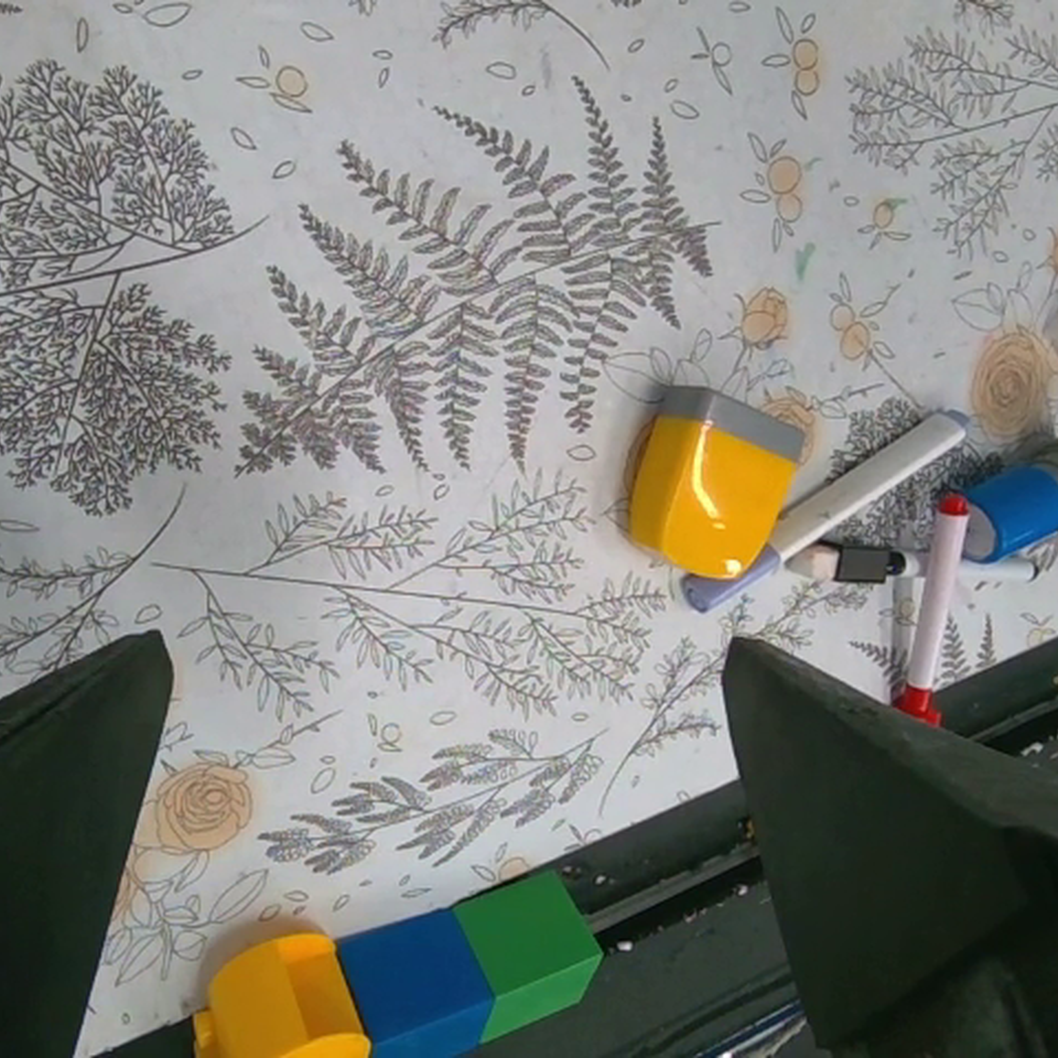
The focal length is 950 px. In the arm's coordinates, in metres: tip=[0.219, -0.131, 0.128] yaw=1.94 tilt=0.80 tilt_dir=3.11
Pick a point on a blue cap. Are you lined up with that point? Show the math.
Blue cap: pixel (1019, 505)
Going straight down, the gripper lands at: (284, 546)
Offset right in the image ≈ 0.251 m
Offset up in the image ≈ 0.004 m
Image right, in the arm's axes = (cos(yaw), sin(yaw)) = (cos(1.94), sin(1.94)) = (-0.361, 0.933)
Image up, in the arm's axes = (-sin(yaw), cos(yaw)) = (-0.933, -0.361)
Move = offset right * image right + offset up * image up = 0.251 * (-0.361, 0.933) + 0.004 * (-0.933, -0.361) = (-0.094, 0.233) m
Goal = tip + move = (0.219, -0.131) + (-0.094, 0.233) = (0.125, 0.102) m
Length of the move = sqrt((-0.094)^2 + 0.233^2) = 0.251 m
Lined up (within 0.02 m)? 0.251 >= 0.02, so no
